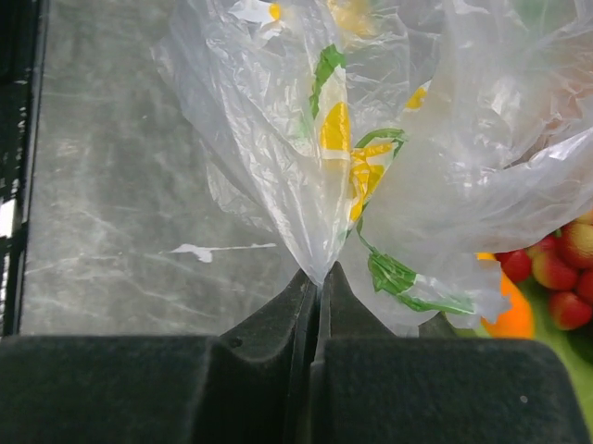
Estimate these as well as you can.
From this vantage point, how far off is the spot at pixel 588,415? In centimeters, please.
around 32.2 cm

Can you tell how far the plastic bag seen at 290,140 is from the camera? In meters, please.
around 0.128 m

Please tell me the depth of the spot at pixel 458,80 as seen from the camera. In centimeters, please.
around 13.6 cm

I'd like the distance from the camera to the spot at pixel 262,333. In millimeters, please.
around 82 mm

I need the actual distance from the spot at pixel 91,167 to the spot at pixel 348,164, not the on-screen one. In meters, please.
around 0.289 m

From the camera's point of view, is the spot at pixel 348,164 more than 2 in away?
yep

